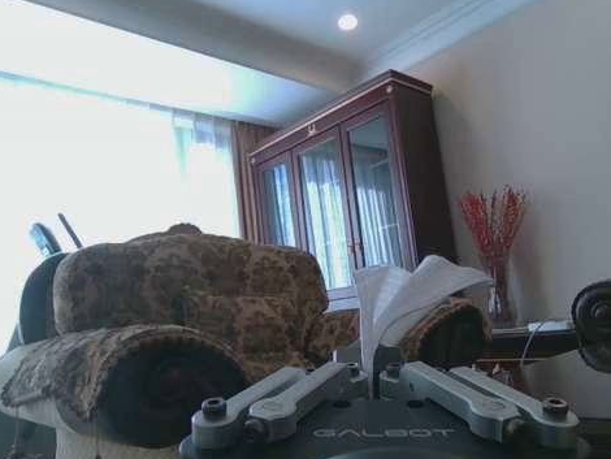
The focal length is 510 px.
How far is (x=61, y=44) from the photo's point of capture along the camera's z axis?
9.698 ft

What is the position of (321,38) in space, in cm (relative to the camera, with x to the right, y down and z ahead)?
(11.3, -129.1, 345.6)

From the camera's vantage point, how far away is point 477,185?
9.915 ft

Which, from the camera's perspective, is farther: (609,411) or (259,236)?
(259,236)

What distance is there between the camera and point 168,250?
168.6 cm

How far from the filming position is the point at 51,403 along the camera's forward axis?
1056 mm

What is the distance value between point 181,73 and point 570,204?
2.497 metres

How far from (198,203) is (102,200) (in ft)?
2.314

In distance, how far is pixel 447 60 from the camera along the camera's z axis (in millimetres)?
3226

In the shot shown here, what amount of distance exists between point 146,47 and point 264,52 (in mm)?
763

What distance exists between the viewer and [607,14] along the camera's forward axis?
248.1cm

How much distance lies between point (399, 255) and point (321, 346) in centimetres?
131.0

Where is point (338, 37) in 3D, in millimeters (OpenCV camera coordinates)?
(227, -1301, 3452)

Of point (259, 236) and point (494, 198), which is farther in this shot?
point (259, 236)

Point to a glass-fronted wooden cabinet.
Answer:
[349, 191]

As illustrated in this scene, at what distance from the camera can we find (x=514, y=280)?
281.0 centimetres

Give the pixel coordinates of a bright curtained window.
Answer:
(74, 183)

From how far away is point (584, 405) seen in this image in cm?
58.0

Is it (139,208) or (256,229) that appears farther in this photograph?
(256,229)
